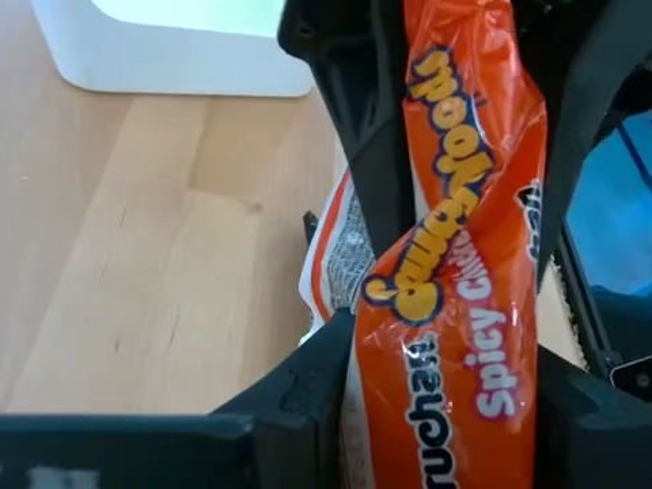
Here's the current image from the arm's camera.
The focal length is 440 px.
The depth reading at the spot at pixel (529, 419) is 2.4 in.
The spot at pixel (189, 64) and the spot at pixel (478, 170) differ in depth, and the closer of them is the spot at pixel (478, 170).
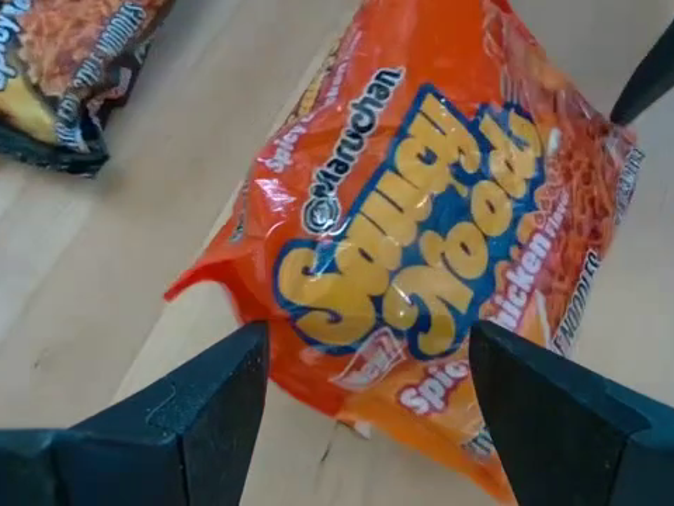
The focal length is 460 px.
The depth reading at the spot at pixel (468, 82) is 4.9 in.
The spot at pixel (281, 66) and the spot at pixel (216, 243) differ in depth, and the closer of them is the spot at pixel (216, 243).
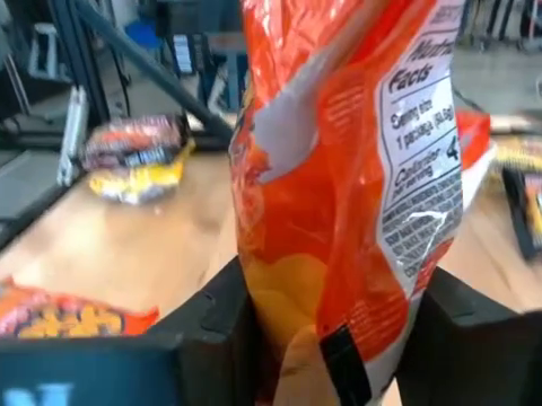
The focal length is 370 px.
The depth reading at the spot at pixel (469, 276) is 13.5 in.
